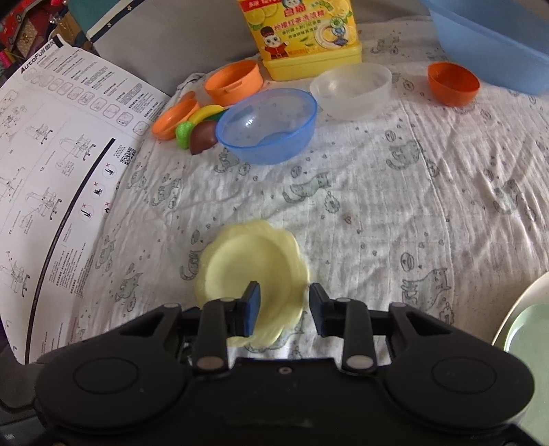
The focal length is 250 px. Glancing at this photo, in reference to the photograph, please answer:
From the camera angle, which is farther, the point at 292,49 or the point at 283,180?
the point at 292,49

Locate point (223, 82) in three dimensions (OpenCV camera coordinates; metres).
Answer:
(-0.102, -0.241, 0.370)

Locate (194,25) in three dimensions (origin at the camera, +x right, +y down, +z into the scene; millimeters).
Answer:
(-188, -418, 384)

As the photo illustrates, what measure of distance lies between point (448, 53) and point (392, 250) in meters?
0.322

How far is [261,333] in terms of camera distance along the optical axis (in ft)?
0.508

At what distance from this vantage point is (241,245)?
18.4cm

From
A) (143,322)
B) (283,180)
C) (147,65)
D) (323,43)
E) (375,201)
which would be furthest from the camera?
(147,65)

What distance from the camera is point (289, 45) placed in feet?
0.930

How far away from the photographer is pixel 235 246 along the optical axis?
18.5 cm

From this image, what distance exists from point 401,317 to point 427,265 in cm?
10.6

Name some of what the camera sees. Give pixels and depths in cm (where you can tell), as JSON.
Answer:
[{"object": "cat-printed cloth", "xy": [394, 192], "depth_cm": 20.0}, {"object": "printed instruction sheet", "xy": [58, 165]}, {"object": "blue bowl", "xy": [268, 125], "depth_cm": 27.3}, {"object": "big blue basin", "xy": [490, 41]}, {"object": "small plate", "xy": [252, 271], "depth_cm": 17.5}, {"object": "small orange cup", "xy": [453, 83], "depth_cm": 22.0}]

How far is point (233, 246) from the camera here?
18.5 centimetres

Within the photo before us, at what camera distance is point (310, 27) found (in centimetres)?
25.4

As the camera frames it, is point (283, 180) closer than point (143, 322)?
No

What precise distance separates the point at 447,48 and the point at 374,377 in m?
0.410

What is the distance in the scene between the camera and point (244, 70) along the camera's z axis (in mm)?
360

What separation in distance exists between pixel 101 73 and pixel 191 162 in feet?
1.548

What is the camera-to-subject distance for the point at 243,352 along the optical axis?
0.163 m
